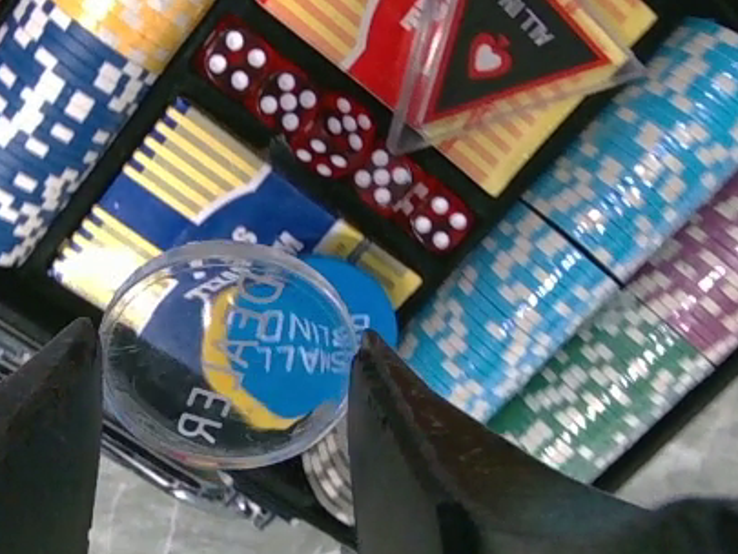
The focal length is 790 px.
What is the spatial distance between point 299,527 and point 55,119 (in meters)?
0.189

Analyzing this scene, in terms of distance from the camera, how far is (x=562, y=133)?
0.236 meters

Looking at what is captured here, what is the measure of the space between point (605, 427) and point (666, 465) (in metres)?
0.088

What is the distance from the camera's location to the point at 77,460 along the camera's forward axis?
0.351 ft

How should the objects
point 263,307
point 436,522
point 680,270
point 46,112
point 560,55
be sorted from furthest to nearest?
point 680,270, point 560,55, point 46,112, point 263,307, point 436,522

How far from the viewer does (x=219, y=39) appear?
0.204 metres

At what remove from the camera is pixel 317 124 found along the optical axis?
0.219 m

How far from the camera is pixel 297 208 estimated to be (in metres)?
0.226

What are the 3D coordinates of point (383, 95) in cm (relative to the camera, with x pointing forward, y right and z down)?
(21.9, 0.4, -5.0)

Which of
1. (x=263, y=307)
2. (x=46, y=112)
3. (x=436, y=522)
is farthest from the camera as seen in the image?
(x=46, y=112)

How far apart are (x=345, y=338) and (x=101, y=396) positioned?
0.045 m

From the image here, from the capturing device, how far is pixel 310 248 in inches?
9.10

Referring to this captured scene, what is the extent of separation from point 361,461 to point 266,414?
0.092 ft

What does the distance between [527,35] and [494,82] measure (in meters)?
0.014

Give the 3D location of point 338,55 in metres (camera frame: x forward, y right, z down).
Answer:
(0.212, -0.009, -0.060)

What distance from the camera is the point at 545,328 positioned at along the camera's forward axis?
0.234 meters

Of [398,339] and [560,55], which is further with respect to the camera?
[398,339]

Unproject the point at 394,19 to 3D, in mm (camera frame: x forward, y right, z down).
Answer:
(211, 6, -69)

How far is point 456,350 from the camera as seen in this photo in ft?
0.775

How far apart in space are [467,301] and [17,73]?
13.9cm

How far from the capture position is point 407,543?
0.086 meters

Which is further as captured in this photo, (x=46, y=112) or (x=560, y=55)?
(x=560, y=55)

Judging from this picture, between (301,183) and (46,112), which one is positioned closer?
(46,112)
